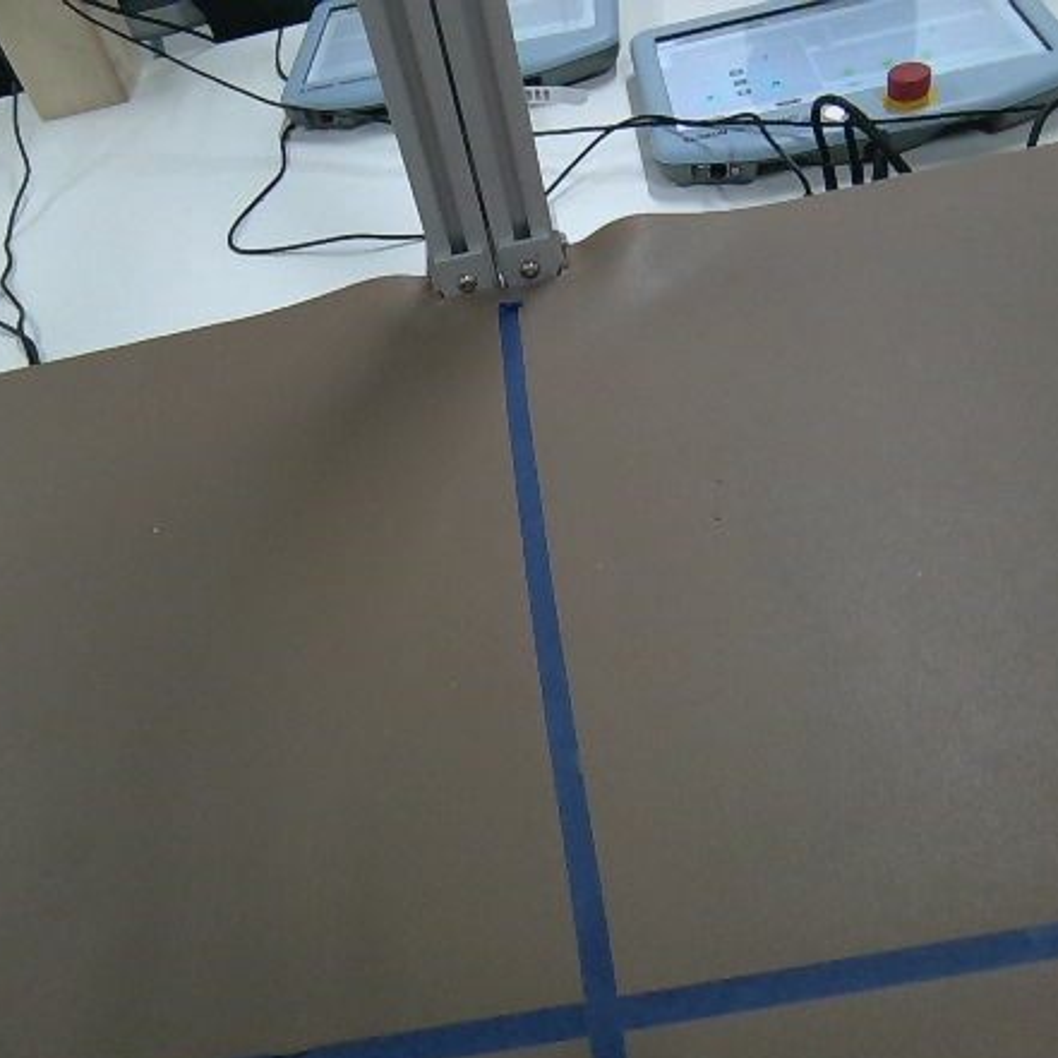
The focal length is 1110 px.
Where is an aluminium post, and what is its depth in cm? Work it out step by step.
Location: (469, 145)
Edge pixels: (402, 156), (531, 124)
Size in pixels = sqrt((531 - 402)^2 + (156 - 124)^2) = 133 px
Actual size: about 6.1 cm
Distance = focal length * actual size / size in pixels = 1110 * 6.1 / 133 = 50.9 cm
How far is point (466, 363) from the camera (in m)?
0.536
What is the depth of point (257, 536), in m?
0.485
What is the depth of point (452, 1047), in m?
0.325
